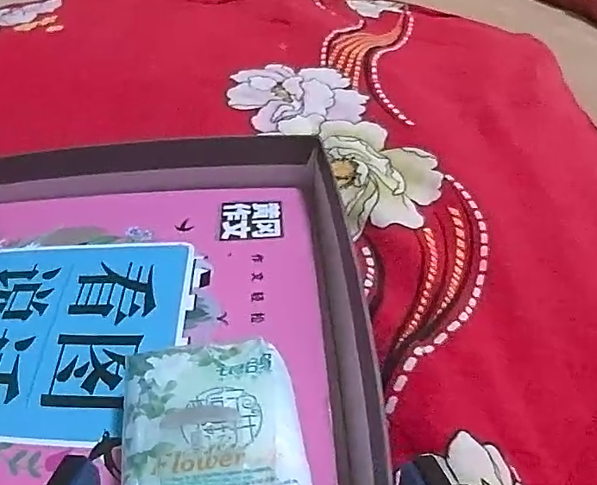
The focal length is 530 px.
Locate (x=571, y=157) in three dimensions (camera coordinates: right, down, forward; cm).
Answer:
(19.9, -6.8, 35.2)

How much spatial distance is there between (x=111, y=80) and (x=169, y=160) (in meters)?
0.161

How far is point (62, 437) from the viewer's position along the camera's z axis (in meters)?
0.169

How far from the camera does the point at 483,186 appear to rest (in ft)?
1.002

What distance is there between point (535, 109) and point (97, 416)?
39.2 cm

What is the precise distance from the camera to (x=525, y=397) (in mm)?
199

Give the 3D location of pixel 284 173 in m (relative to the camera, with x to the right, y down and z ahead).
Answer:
(-0.008, -0.039, 0.296)

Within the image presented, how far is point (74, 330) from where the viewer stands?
0.689 feet

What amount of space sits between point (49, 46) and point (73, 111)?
5.92 inches

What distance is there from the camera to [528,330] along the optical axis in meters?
0.226

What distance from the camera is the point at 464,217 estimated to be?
0.281m

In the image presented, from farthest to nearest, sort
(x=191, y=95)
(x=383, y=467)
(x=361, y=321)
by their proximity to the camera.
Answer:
1. (x=191, y=95)
2. (x=361, y=321)
3. (x=383, y=467)

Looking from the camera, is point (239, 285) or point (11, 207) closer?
point (239, 285)

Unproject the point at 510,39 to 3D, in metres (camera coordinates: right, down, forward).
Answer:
(0.226, -0.222, 0.511)

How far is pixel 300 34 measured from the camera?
1.538ft

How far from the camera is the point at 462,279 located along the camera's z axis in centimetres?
24.7

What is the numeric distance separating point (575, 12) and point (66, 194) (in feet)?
2.840

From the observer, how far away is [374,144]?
33.4 centimetres

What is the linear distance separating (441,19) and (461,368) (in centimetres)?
45.7

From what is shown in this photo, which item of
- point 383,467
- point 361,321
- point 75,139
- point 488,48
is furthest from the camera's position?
point 488,48

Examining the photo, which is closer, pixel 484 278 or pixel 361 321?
pixel 361 321

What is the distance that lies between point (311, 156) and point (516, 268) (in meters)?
0.123

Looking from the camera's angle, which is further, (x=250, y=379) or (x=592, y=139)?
(x=592, y=139)
